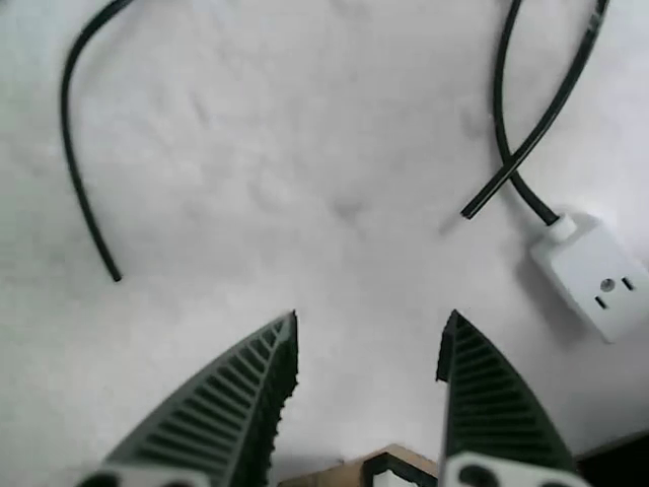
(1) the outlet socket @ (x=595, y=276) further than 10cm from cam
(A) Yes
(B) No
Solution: A
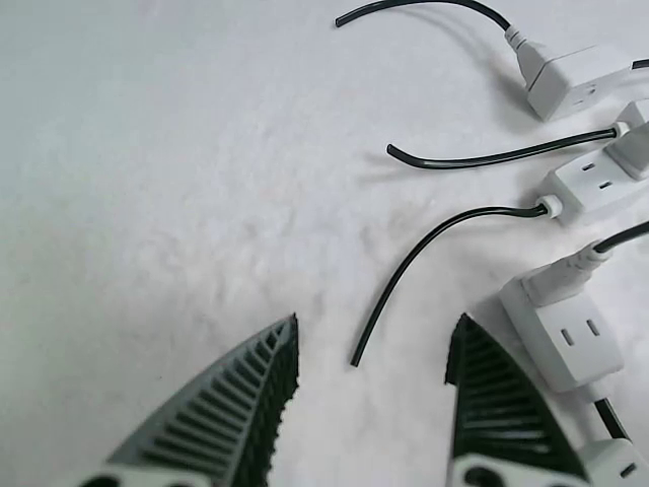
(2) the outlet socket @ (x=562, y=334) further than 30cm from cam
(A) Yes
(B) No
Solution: B
